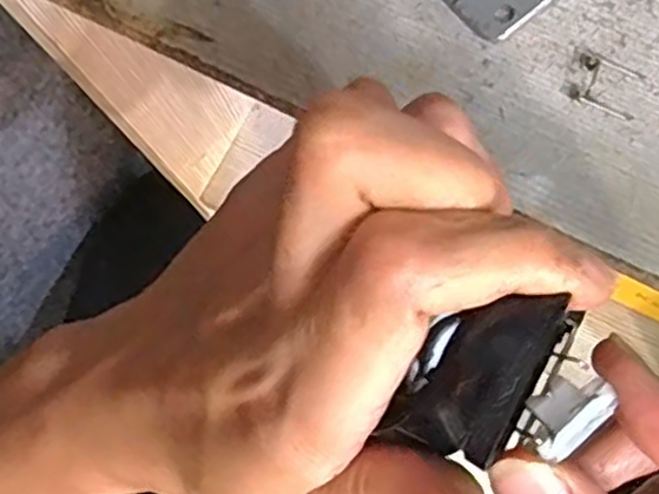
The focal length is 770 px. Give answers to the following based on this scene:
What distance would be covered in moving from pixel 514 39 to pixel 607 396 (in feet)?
0.49

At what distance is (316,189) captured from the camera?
138 mm

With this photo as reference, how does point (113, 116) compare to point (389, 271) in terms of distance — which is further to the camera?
point (113, 116)

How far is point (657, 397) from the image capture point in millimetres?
142

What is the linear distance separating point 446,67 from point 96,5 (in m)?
0.12

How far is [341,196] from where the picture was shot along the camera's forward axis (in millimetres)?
138

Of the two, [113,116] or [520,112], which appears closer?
[520,112]

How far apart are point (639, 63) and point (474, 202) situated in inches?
5.48

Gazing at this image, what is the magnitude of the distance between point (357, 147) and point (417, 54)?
0.456ft

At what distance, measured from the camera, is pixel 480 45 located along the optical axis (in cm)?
25.8

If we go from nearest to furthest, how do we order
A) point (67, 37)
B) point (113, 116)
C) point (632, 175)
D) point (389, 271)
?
point (389, 271) → point (632, 175) → point (67, 37) → point (113, 116)

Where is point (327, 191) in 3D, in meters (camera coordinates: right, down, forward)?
(0.000, -0.010, 0.138)

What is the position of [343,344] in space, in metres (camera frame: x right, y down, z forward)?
(0.003, 0.018, 0.143)

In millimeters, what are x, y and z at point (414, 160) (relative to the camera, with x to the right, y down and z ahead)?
(15, -16, 139)

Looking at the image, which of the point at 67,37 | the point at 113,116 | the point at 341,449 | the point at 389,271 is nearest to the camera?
the point at 389,271

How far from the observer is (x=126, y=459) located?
0.21 m

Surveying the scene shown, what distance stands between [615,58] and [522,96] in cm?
3.4

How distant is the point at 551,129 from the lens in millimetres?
249

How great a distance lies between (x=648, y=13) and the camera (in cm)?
25.4

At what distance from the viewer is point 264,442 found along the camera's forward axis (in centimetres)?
16.3

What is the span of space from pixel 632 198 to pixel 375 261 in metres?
0.14

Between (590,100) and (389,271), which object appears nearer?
(389,271)

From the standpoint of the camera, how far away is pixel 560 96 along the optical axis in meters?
0.25
